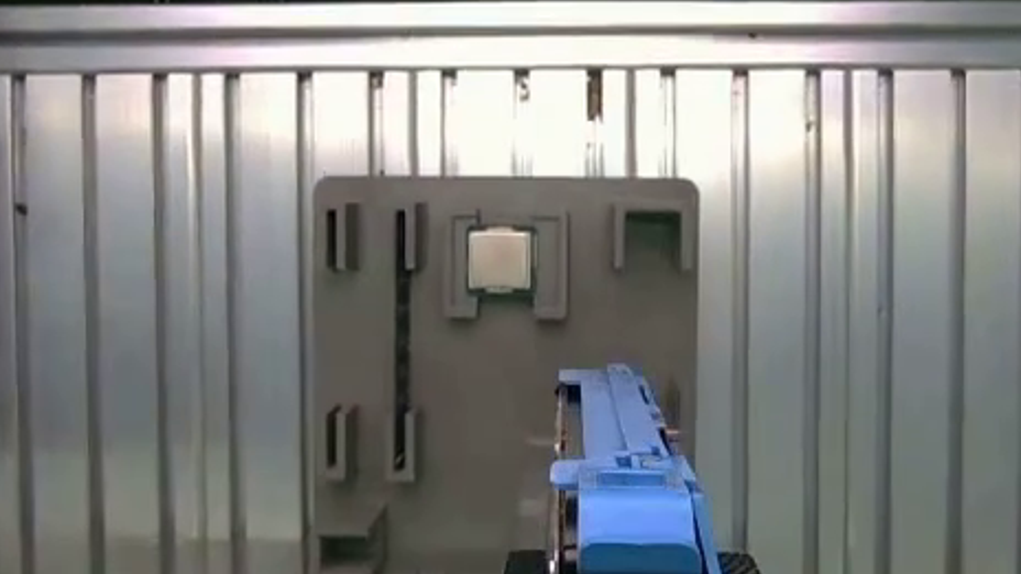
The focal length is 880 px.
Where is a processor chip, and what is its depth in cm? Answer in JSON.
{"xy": [498, 258], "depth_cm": 45.8}
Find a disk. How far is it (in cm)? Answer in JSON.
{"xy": [623, 476], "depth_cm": 13.7}
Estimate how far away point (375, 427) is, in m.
0.472
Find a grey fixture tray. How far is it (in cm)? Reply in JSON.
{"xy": [364, 506], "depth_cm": 46.9}
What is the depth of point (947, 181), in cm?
47.7
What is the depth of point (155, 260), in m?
0.480
